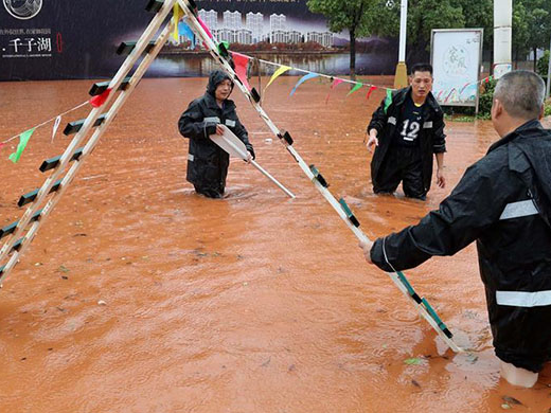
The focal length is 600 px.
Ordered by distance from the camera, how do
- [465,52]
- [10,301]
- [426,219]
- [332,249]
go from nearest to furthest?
[426,219]
[10,301]
[332,249]
[465,52]

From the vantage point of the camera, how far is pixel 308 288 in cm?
445

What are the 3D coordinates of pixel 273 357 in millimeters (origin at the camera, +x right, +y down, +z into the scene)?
(-8, 873, 3465)

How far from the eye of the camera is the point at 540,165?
270 cm

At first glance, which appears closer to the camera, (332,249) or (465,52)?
(332,249)

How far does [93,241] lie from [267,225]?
1.66m

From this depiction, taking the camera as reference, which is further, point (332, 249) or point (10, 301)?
point (332, 249)

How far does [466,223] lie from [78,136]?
2251 millimetres

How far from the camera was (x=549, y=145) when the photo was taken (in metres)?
2.78

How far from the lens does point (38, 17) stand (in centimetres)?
2712

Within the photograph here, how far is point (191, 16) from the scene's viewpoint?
3.60 metres

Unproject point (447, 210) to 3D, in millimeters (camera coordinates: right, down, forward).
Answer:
(801, 17, 2750)

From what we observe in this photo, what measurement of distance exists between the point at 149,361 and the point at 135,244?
217 cm

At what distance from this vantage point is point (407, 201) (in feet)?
22.6

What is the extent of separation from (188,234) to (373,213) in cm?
203

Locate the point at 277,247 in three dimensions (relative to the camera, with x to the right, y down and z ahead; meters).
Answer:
(0.02, 0.37, 5.37)

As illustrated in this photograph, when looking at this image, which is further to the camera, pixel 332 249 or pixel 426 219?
pixel 332 249

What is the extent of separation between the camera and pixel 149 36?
3.42 m

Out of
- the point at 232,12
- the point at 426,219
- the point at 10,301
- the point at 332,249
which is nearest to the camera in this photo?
the point at 426,219

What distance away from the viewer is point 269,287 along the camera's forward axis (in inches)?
176

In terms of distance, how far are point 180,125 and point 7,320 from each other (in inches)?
129

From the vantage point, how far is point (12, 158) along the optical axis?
4.25 m

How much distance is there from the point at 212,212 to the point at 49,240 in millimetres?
1679
